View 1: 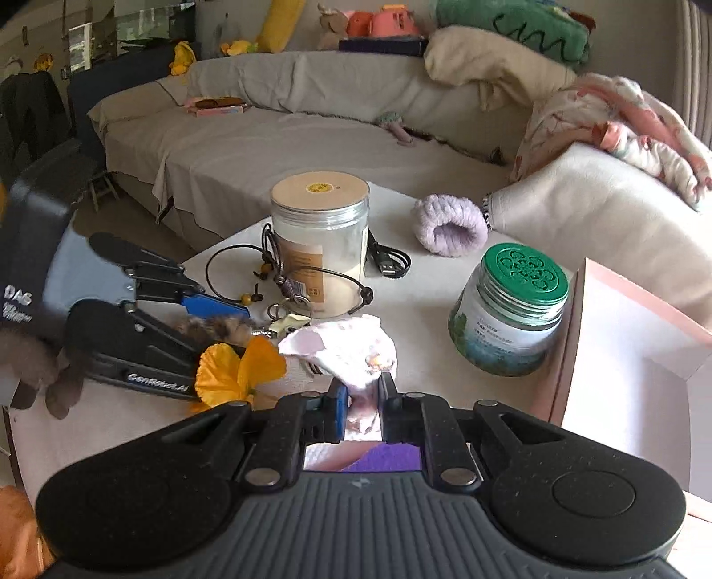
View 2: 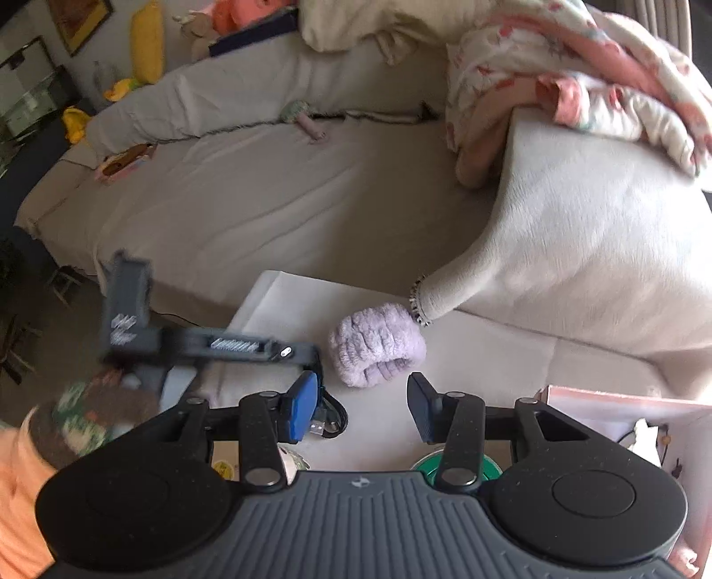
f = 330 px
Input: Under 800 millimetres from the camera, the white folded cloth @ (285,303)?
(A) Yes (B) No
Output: (A)
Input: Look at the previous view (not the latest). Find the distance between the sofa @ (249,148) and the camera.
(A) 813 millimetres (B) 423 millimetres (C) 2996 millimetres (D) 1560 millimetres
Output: (A)
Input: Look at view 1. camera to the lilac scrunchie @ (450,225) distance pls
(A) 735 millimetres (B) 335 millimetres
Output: (B)
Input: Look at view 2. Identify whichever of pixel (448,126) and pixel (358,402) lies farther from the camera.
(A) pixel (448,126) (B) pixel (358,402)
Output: (A)
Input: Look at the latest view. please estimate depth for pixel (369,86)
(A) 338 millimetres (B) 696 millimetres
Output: (B)
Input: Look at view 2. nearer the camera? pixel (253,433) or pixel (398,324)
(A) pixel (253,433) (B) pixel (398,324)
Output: (A)
